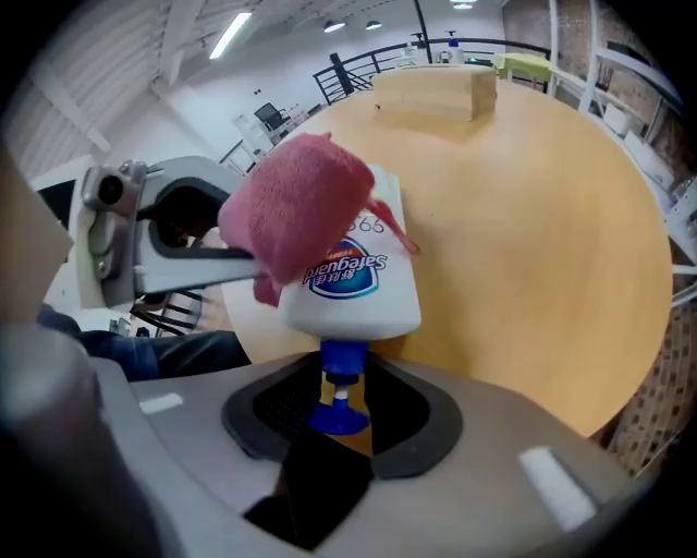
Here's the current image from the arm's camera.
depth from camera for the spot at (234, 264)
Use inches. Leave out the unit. 3.4
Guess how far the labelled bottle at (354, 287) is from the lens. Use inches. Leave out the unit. 3.6
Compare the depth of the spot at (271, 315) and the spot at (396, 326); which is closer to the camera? spot at (396, 326)
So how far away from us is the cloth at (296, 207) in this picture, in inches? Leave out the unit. 2.4
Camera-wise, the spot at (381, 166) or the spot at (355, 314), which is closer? spot at (355, 314)
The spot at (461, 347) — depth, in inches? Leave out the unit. 3.5
